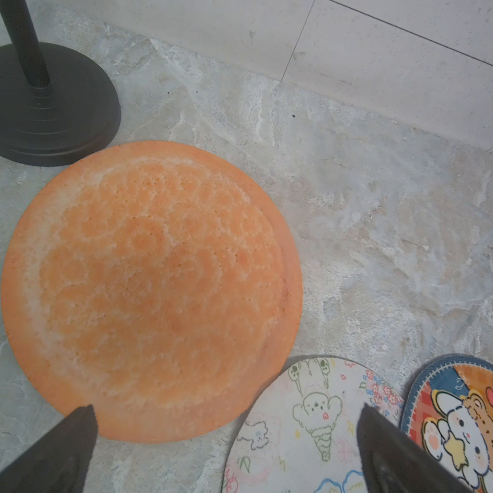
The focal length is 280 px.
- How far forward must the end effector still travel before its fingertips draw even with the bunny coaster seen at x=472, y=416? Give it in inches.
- 3.1 in
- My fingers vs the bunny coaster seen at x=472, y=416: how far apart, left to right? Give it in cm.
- 19.5 cm to the right
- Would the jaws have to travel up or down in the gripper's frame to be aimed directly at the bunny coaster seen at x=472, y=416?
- down
